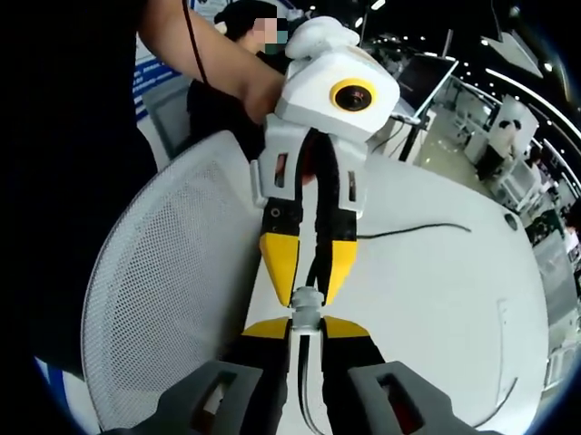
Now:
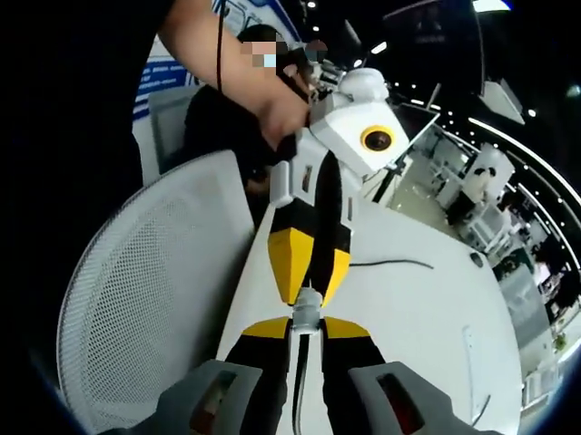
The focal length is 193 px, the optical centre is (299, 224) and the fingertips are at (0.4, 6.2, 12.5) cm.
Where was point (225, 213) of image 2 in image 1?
[233, 196]
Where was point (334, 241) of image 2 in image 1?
[331, 231]
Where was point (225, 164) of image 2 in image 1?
[224, 145]
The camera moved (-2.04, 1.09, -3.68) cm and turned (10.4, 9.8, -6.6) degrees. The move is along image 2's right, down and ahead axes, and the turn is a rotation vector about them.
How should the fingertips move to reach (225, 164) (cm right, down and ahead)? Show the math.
Same point in image 1: (224, 145)
Lens distortion: large, but it mostly cancels out here
Without the rotation = (224, 145) rotated by (-10.4, -9.8, 6.6) degrees = (197, 169)
Parallax in x = 197 - 225 = -28 px
Pixels from centre = 197 - 299 = -102 px
Depth = (focal length * move right - pixels from centre * move ahead) / parallax = (193 * (-2.04) - (-102) * (-3.68)) / (-28) = (-393.72 - 375.36) / (-28) = -769.08 / (-28) = 27.5 cm
Right of the camera ~ -11.5 cm
Down from the camera ~ -9.5 cm
Offset = (right, down, depth) - fingertips = (-11.5, -9.5, 27.5) - (0.4, 6.2, 12.5) = (-11.9, -15.7, 15.0) cm
Is that point where the fingertips would close? no
